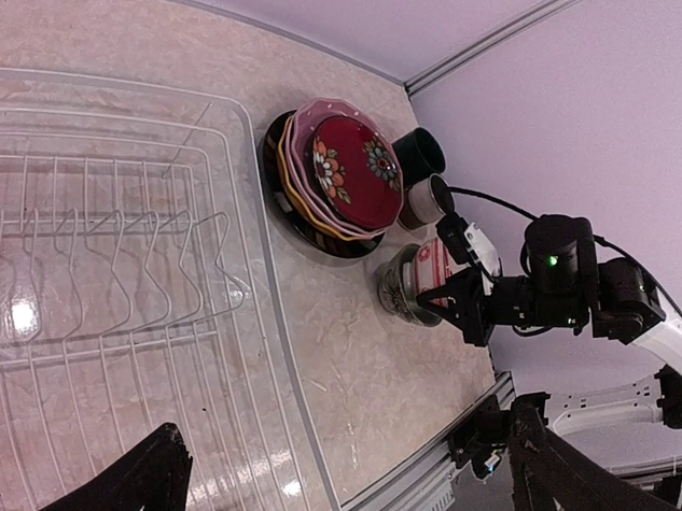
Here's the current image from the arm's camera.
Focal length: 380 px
Which is the more faraway one, the brown-white cup at (x=427, y=199) or pixel (x=330, y=387)? -> The brown-white cup at (x=427, y=199)
So how far is the brown-white cup at (x=427, y=199) from the teal cup at (x=419, y=152)? -> Approx. 3.1 inches
Give me the range from the camera to pixel (x=579, y=58). -> Approx. 24.5 inches
Find the depth of the teal cup at (x=419, y=152). -> Approx. 23.2 inches
I'd like the distance from the camera to pixel (x=489, y=416). -> Approx. 23.3 inches
